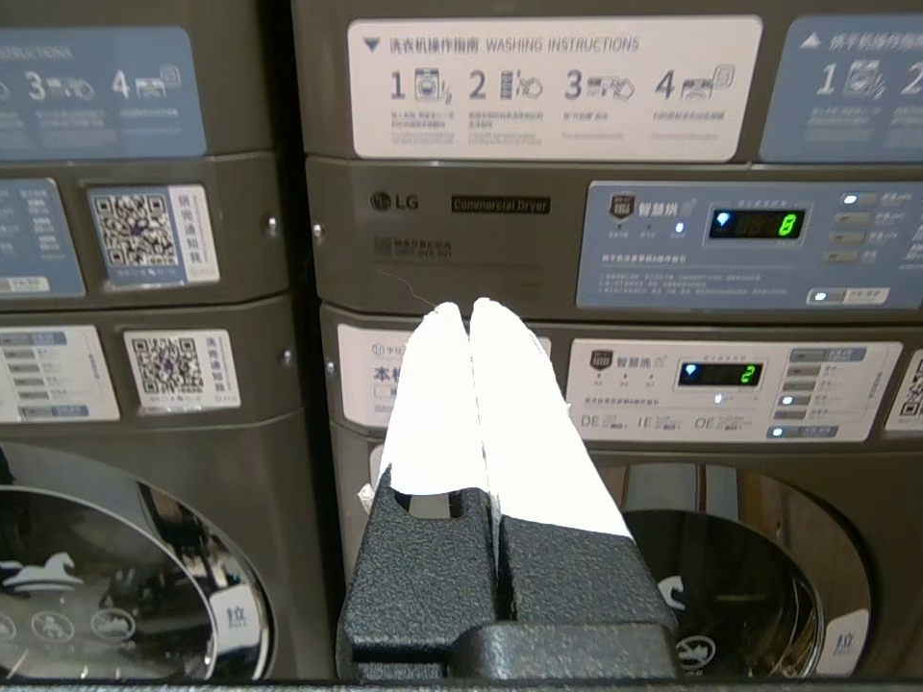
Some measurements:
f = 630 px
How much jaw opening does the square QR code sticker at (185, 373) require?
3.8 inches
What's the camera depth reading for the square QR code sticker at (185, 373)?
23.8 inches
